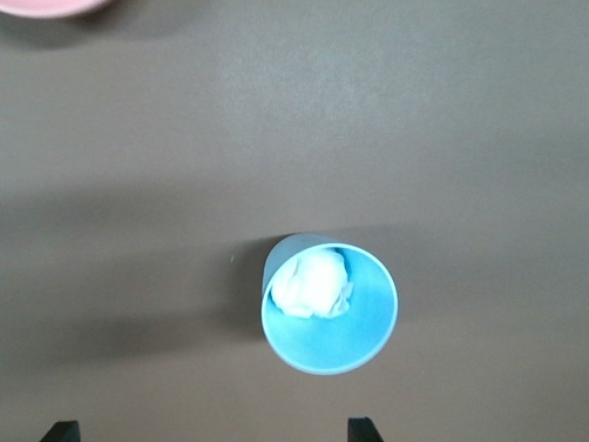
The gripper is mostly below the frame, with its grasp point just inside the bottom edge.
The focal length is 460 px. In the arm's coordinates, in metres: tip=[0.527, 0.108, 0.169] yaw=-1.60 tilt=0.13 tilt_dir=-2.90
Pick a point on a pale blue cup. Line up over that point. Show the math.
Pale blue cup: at (319, 346)
Spot straight below the gripper: (219, 285)
Gap right in the image ≈ 0.063 m
Gap up in the image ≈ -0.026 m
Image right, in the arm's axes = (cos(yaw), sin(yaw)) = (cos(-1.60), sin(-1.60)) = (-0.029, -1.000)
Image up, in the arm's axes = (-sin(yaw), cos(yaw)) = (1.000, -0.029)
Move = gap right · image right + gap up · image up = 0.063 · (-0.029, -1.000) + (-0.026) · (1.000, -0.029) = (-0.028, -0.062) m
Target = tip + move = (0.527, 0.108) + (-0.028, -0.062) = (0.499, 0.046) m
Distance to move = √((-0.028)² + (-0.062)²) = 0.068 m
Lined up before moving (within 0.02 m)? 0.068 ≥ 0.02, so no
